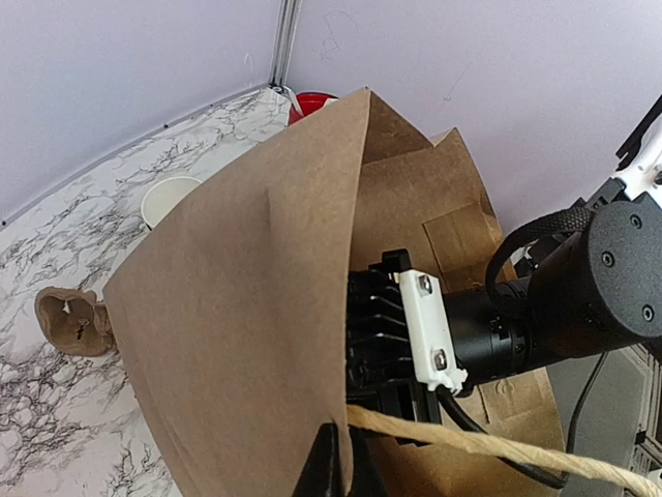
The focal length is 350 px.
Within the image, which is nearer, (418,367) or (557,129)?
(418,367)

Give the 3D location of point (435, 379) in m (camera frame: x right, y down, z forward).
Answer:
(0.031, 0.039, 0.102)

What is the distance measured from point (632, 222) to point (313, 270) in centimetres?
13.0

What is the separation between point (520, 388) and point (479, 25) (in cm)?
60.8

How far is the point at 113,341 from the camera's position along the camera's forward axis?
0.397 metres

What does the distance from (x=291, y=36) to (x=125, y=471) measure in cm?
95.2

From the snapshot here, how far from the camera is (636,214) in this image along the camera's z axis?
4.27 inches

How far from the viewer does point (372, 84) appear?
72.8 centimetres

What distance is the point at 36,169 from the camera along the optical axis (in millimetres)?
474

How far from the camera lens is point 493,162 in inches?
25.78

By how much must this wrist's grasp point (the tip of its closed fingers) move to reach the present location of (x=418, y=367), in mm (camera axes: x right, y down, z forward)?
(24, -19, 10)

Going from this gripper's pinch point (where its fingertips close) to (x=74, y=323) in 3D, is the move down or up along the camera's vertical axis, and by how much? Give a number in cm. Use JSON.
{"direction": "down", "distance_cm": 4.0}

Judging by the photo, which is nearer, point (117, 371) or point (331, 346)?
point (331, 346)

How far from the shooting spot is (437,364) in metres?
0.103

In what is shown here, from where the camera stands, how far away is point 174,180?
0.414 meters

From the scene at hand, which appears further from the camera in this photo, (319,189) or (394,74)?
(394,74)

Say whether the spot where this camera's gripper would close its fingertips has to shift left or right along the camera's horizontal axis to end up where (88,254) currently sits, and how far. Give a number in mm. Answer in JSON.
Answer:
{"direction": "left", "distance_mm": 402}

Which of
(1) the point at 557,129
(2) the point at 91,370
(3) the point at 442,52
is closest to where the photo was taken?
(2) the point at 91,370

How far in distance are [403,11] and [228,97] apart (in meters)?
0.458

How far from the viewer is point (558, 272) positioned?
0.421ft

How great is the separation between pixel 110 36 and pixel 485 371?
707mm

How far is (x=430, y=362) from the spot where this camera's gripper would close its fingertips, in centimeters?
3.6

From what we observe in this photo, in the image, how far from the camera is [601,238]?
4.19 inches

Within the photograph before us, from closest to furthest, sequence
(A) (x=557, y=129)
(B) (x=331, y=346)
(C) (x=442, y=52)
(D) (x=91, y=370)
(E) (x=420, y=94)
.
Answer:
(B) (x=331, y=346)
(D) (x=91, y=370)
(A) (x=557, y=129)
(C) (x=442, y=52)
(E) (x=420, y=94)

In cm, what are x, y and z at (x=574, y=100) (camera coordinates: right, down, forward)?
(41.6, -27.1, 47.5)

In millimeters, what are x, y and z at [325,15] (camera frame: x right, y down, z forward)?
(-28, -561, 685)

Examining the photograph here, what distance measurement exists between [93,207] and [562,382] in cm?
90.6
